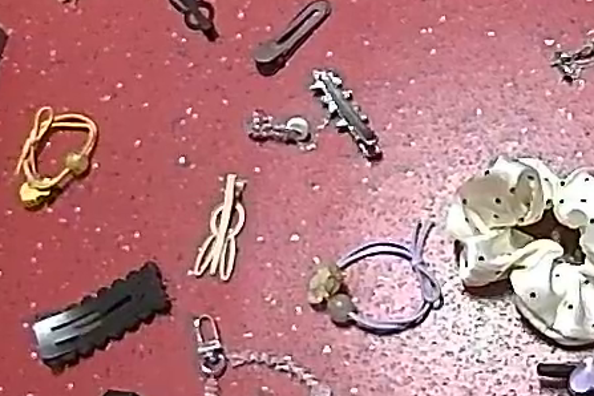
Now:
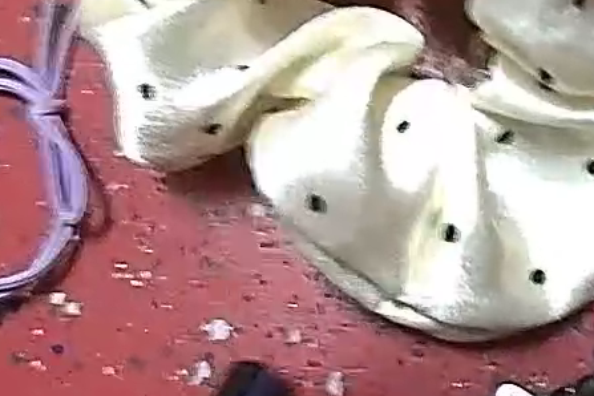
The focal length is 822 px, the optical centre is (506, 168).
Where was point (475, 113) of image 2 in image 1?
[578, 273]
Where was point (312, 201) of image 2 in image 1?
[532, 295]
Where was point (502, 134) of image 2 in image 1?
[586, 280]
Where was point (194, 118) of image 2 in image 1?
[493, 269]
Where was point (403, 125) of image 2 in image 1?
[557, 275]
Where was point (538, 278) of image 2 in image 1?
out of view
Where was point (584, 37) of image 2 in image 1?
out of view
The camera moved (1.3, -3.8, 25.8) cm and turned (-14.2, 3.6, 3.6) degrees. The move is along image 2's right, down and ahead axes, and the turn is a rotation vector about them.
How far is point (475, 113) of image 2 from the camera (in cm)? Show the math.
In image 1: (578, 273)
Lens distortion: small
With the camera's turn undone = (578, 273) rotated by (14.2, -3.6, -3.6) degrees = (526, 65)
Shift in x = 526 - 475 = 51 px
Pixels from centre = 526 - 506 = 20 px
Depth = (focal length * move right - pixels from centre * move ahead) / shift = (822 * 1.3 - 20 * 25.8) / 51 = (1068.6 - 516) / 51 = 552.6 / 51 = 10.8 cm
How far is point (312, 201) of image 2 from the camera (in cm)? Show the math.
In image 1: (532, 295)
Lens distortion: small
With the camera's turn undone = (532, 295) rotated by (14.2, -3.6, -3.6) degrees = (482, 90)
Shift in x = 482 - 312 = 170 px
Pixels from centre = 482 - 506 = -24 px
Depth = (focal length * move right - pixels from centre * move ahead) / shift = (822 * 1.3 - (-24) * 25.8) / 170 = (1068.6 - (-619.2)) / 170 = 1687.8 / 170 = 9.9 cm
